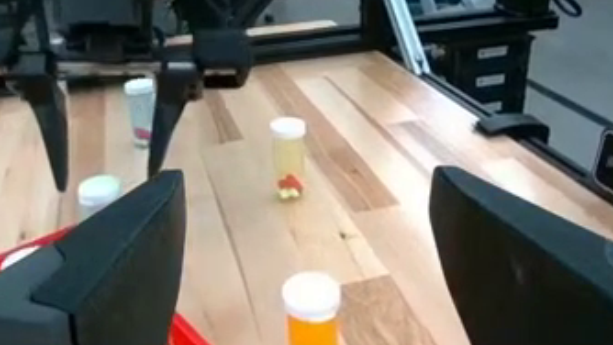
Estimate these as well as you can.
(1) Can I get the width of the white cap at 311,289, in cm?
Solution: 2.6 centimeters.
